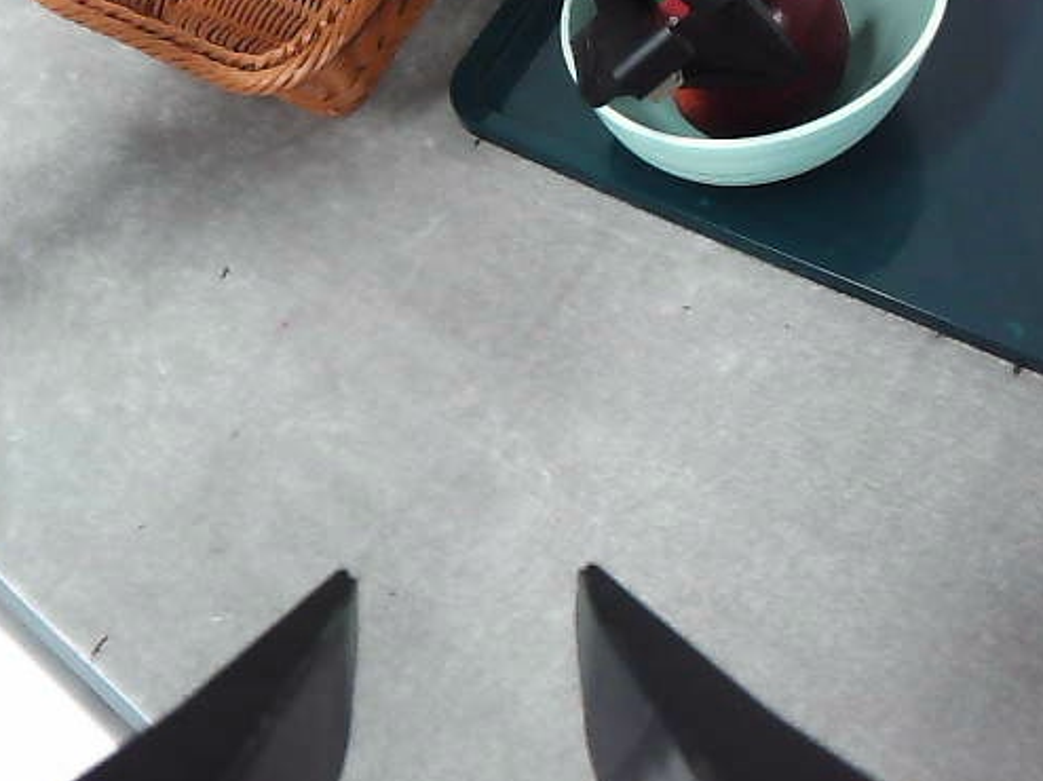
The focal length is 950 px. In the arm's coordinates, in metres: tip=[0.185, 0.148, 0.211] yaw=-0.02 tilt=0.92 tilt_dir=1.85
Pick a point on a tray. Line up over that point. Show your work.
Tray: at (976, 216)
Going straight down, the gripper lands at: (690, 758)
Error right in the picture ~ 0.110 m
Error up in the picture ~ 0.161 m
Picture right, in the arm's axes = (cos(yaw), sin(yaw)) = (cos(-0.02), sin(-0.02)) = (1.000, -0.020)
Picture up, in the arm's axes = (-sin(yaw), cos(yaw)) = (0.020, 1.000)
Move = error right * picture right + error up * picture up = 0.110 * (1.000, -0.020) + 0.161 * (0.020, 1.000) = (0.113, 0.159) m
Goal = tip + move = (0.185, 0.148) + (0.113, 0.159) = (0.298, 0.307) m
Length of the move = sqrt(0.113**2 + 0.159**2) = 0.195 m
Lined up to begin with (within 0.02 m)? 0.195 >= 0.02, so no
